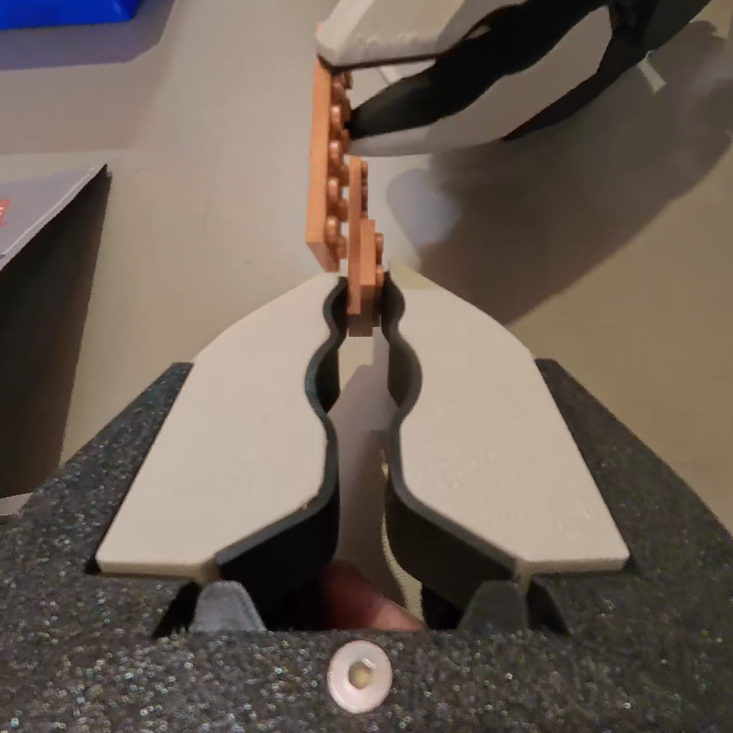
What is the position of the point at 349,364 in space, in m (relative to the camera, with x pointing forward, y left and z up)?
(0.175, 0.006, 0.002)

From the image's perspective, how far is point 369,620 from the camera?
0.143m

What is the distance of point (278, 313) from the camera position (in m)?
0.108

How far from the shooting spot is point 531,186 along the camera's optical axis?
0.194 meters

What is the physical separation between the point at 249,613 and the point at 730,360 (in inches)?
6.34

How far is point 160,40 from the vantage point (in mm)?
252

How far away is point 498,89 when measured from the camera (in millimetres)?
123

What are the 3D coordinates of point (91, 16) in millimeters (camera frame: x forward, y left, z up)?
(258, 143, 183)

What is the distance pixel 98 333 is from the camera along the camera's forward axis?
0.626ft

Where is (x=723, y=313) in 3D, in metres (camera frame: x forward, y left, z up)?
(0.167, -0.112, 0.018)

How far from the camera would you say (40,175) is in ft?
0.737

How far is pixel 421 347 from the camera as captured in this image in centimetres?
9.8

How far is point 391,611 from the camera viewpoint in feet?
0.476
